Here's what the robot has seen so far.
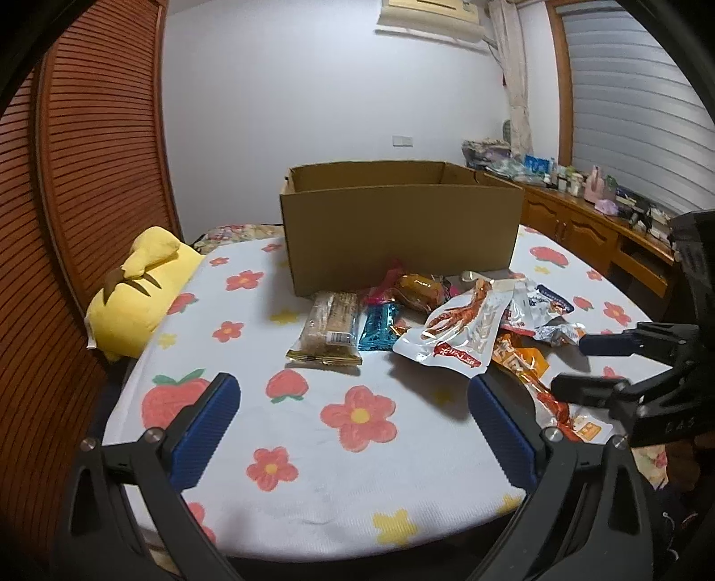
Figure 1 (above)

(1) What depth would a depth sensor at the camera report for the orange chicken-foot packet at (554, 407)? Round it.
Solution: 6 inches from the camera.
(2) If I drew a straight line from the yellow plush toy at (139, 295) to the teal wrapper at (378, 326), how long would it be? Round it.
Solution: Around 20 inches, point to point.
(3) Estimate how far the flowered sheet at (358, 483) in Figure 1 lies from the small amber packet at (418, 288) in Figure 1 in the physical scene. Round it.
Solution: roughly 7 inches
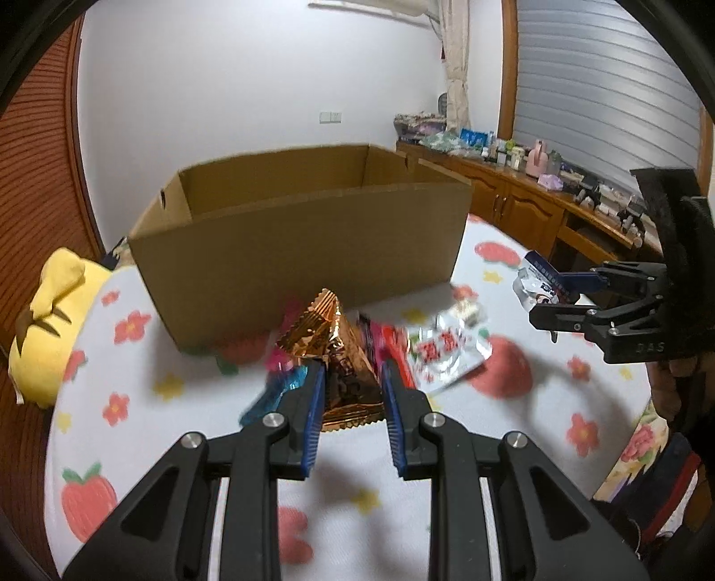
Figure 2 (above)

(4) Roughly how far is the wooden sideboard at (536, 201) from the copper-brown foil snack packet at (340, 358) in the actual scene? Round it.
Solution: Looks like 55 inches.
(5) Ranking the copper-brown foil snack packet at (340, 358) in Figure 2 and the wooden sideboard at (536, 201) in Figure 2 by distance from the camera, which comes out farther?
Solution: The wooden sideboard is further away.
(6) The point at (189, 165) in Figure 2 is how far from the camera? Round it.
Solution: Close to 60 inches.
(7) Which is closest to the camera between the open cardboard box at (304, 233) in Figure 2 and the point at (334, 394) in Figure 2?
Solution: That's the point at (334, 394) in Figure 2.
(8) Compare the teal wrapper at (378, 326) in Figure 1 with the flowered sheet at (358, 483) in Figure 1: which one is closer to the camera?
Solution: The flowered sheet is nearer the lens.
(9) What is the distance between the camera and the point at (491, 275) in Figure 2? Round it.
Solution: 13 inches from the camera.
